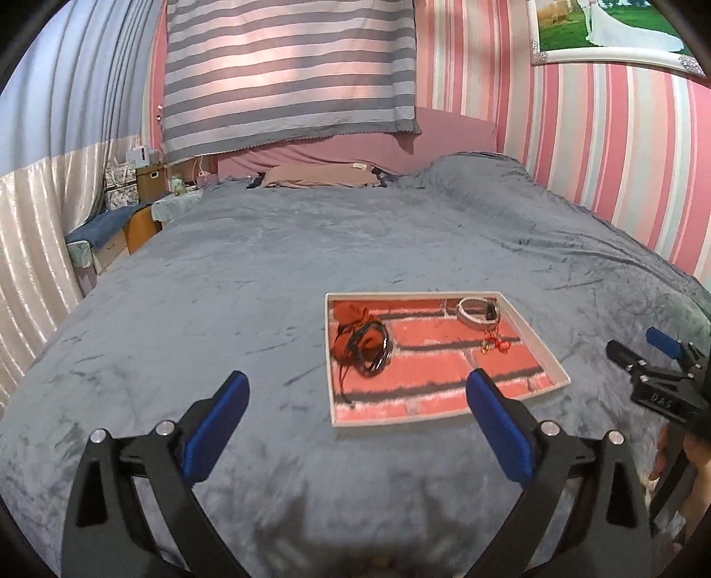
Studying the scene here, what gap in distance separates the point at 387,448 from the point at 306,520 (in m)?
0.114

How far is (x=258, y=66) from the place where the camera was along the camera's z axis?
1.204m

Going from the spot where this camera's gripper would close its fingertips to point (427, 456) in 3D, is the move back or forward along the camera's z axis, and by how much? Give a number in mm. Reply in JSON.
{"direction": "forward", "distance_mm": 112}

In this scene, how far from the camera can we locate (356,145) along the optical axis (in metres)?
1.590

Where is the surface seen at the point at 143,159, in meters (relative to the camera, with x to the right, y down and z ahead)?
(-1.533, -0.951, 1.348)

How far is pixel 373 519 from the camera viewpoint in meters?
0.183

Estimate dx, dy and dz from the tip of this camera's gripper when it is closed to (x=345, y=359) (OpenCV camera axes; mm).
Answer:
(-15, 57, 231)

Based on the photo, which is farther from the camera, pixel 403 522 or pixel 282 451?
pixel 282 451

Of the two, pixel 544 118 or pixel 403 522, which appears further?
pixel 544 118

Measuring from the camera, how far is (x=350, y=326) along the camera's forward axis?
364mm

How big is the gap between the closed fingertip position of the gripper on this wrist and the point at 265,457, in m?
0.192

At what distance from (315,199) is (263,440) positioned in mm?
1026

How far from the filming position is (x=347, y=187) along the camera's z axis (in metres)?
1.353

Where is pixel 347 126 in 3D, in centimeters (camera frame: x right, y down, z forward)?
(-5.8, -104.9, 152.2)

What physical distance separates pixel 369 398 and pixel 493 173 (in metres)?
1.536

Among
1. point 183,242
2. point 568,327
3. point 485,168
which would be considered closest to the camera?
point 568,327

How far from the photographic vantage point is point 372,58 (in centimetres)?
126.7

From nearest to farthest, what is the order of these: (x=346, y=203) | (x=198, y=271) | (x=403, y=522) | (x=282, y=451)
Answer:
1. (x=403, y=522)
2. (x=282, y=451)
3. (x=198, y=271)
4. (x=346, y=203)

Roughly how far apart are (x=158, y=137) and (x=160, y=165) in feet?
0.780

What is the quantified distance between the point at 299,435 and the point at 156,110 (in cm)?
232.6

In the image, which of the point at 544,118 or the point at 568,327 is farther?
the point at 544,118

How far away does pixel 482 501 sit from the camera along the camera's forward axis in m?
0.189

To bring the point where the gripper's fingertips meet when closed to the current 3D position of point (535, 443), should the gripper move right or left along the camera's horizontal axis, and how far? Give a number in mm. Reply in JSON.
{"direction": "right", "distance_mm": 54}

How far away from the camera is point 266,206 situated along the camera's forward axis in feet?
3.294

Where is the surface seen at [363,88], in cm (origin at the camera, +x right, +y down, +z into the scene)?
(4.4, -128.3, 138.7)

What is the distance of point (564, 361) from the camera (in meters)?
0.355

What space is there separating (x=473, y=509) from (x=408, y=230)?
0.772 meters
